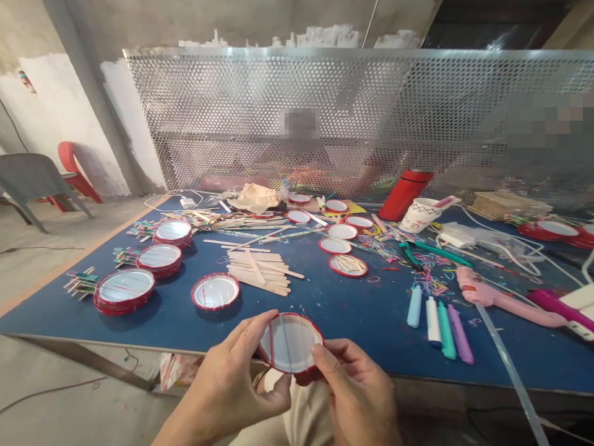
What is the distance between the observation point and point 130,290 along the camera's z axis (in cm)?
24.0

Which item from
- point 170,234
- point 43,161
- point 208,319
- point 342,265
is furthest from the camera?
point 43,161

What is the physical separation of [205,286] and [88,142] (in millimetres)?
2582

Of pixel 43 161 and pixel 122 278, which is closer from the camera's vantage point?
pixel 122 278

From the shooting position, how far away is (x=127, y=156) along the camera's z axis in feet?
6.258

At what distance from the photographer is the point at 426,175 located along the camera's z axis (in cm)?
56.5

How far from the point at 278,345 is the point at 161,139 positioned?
2.385 feet

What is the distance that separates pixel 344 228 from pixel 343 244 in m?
0.071

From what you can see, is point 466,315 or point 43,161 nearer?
point 466,315

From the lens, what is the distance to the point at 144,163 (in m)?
2.075

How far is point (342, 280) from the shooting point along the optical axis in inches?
15.40

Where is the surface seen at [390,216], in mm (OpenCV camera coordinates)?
(264, -26, 648)

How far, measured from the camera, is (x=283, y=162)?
47.88 inches

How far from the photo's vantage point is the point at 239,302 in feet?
0.996

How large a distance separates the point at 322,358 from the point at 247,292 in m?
0.155

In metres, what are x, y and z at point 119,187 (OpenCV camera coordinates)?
(-2.215, -0.592, 2.038)

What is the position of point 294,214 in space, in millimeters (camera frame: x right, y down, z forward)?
(-11, -32, 590)

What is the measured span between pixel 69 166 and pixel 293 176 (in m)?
2.605

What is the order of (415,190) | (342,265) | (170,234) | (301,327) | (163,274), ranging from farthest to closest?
(415,190) > (342,265) > (170,234) > (163,274) > (301,327)

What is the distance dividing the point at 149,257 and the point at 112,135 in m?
2.408

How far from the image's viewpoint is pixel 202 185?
2.207 ft

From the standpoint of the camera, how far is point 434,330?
0.327 m
